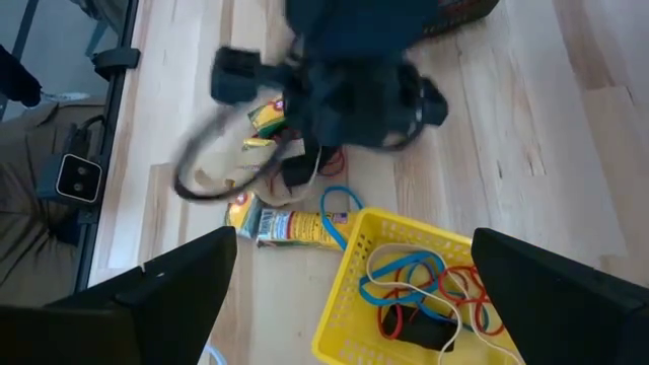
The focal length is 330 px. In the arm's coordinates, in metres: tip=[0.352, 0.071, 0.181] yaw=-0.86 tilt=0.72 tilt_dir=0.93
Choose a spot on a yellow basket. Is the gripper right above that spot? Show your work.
Yellow basket: pixel (350, 343)
Spot straight below the gripper: (376, 276)
Offset right in the image: about -0.022 m
Offset up in the image: about -0.051 m
Image right, in the arm's axes = (cos(yaw), sin(yaw)) = (cos(-0.86), sin(-0.86)) = (0.652, -0.758)
Image up, in the arm's axes = (-sin(yaw), cos(yaw)) = (0.758, 0.652)
Move = offset right * image right + offset up * image up = -0.022 * (0.652, -0.758) + (-0.051) * (0.758, 0.652) = (-0.053, -0.017) m
New position = tip + move = (0.352, 0.071) + (-0.053, -0.017) = (0.299, 0.054) m
Length of the move = sqrt((-0.053)^2 + (-0.017)^2) = 0.056 m
Lined up (within 0.02 m)? 0.056 >= 0.02, so no
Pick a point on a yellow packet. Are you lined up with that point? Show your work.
Yellow packet: pixel (289, 228)
Spot straight below the gripper: (376, 276)
Offset right in the image: about -0.073 m
Offset up in the image: about 0.039 m
Image right, in the arm's axes = (cos(yaw), sin(yaw)) = (cos(-0.86), sin(-0.86)) = (0.652, -0.758)
Image up, in the arm's axes = (-sin(yaw), cos(yaw)) = (0.758, 0.652)
Move = offset right * image right + offset up * image up = -0.073 * (0.652, -0.758) + 0.039 * (0.758, 0.652) = (-0.018, 0.081) m
New position = tip + move = (0.352, 0.071) + (-0.018, 0.081) = (0.334, 0.152) m
Length of the move = sqrt((-0.018)^2 + 0.081^2) = 0.083 m
Lined up (within 0.02 m)? 0.083 >= 0.02, so no
